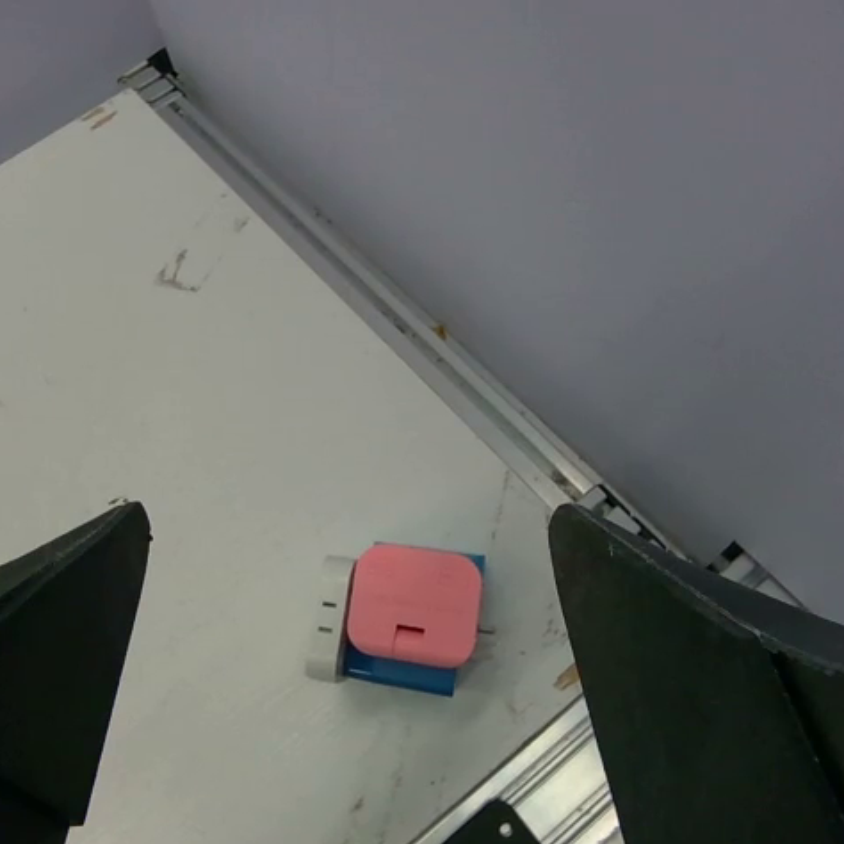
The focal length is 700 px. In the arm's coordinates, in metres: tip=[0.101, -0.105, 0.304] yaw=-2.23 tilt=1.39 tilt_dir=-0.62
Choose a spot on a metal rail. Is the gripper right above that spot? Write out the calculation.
Metal rail: at (358, 285)
Spot straight below the gripper: (436, 713)
Gap right in the image ≈ -0.045 m
Gap up in the image ≈ 0.323 m
Image right, in the arm's axes = (cos(yaw), sin(yaw)) = (cos(-2.23), sin(-2.23)) = (-0.612, -0.790)
Image up, in the arm's axes = (-sin(yaw), cos(yaw)) = (0.790, -0.612)
Move = gap right · image right + gap up · image up = -0.045 · (-0.612, -0.790) + 0.323 · (0.790, -0.612) = (0.283, -0.162) m
New position = tip + move = (0.101, -0.105) + (0.283, -0.162) = (0.384, -0.267) m
Distance to move = √(0.283² + (-0.162)²) = 0.326 m
Lined up (within 0.02 m)? 0.326 ≥ 0.02, so no
